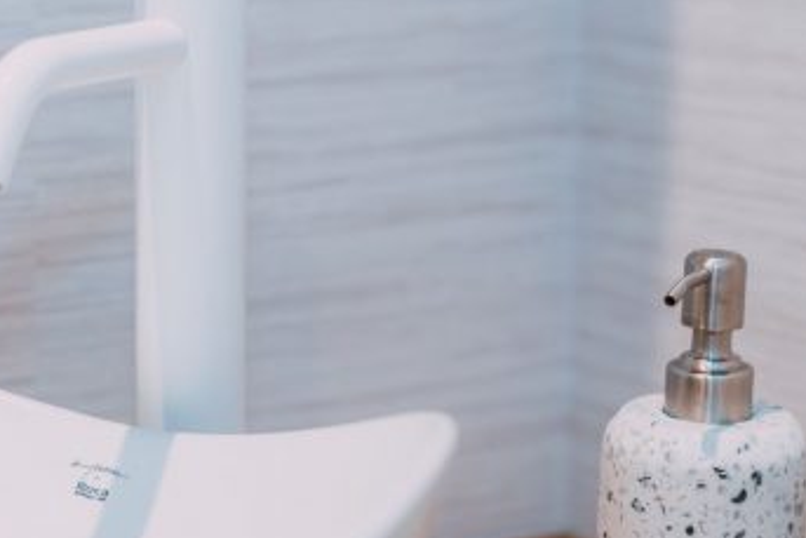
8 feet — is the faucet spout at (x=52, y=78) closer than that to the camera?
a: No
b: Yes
b
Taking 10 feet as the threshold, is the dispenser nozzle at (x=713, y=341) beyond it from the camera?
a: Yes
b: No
b
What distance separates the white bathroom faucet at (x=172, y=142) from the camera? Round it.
4 feet
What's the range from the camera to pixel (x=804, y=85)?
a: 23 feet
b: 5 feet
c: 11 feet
b
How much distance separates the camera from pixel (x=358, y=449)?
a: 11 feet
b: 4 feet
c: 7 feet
b
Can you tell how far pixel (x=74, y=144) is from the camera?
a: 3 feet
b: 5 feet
b
